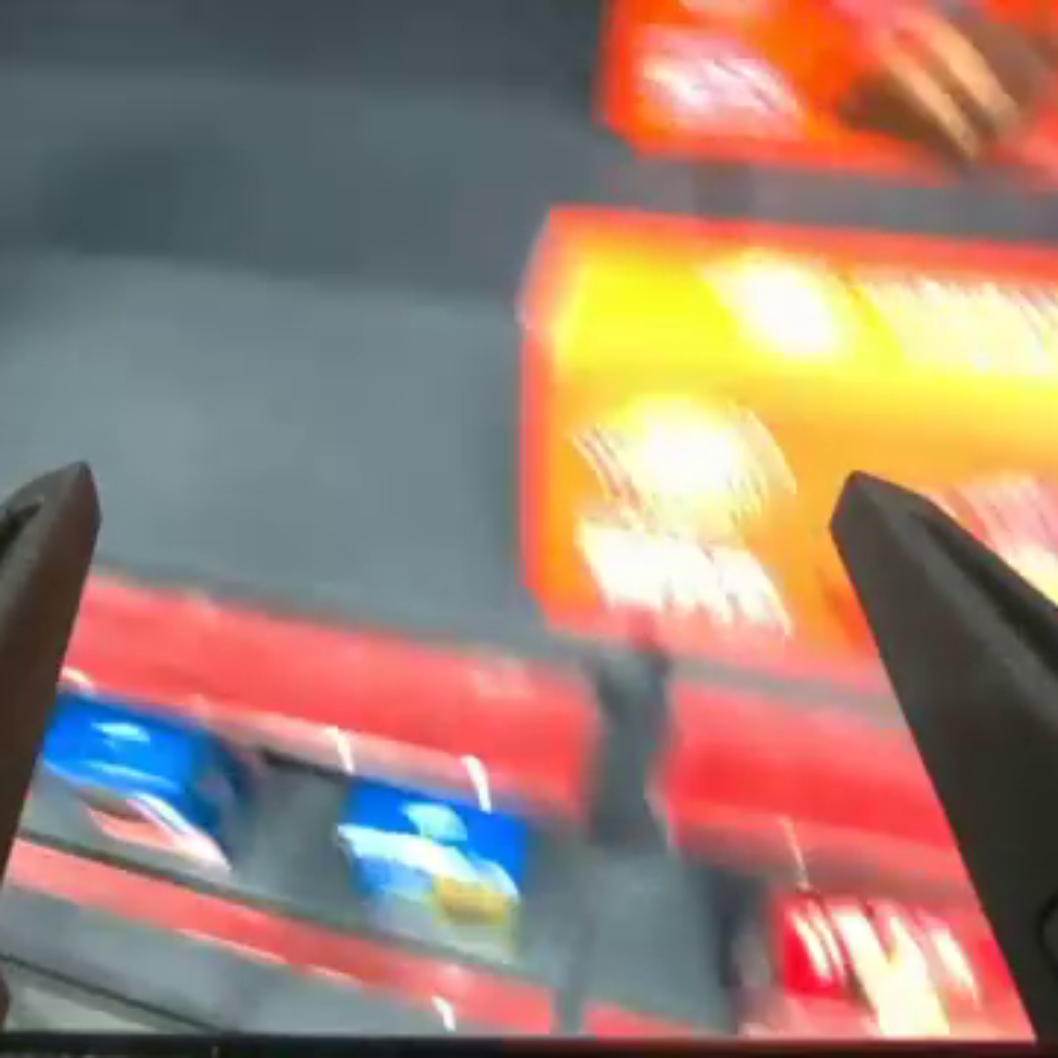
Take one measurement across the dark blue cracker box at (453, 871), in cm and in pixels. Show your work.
Real span ≈ 10.6 cm
Edge pixels: (341, 842), (520, 889)
Span in pixels = √((520 - 341)² + (889 - 842)²) = 185 px
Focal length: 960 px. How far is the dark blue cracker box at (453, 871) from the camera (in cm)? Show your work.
Distance from the camera = focal length · real span / span in pixels = 960 · 10.6 / 185 = 55.0 cm
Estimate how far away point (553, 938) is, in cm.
62.4
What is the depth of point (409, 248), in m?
0.39
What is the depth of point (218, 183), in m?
0.43
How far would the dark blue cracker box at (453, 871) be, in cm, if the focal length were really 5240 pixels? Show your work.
Distance from the camera = focal length · real span / span in pixels = 5240 · 10.6 / 185 = 300.2 cm
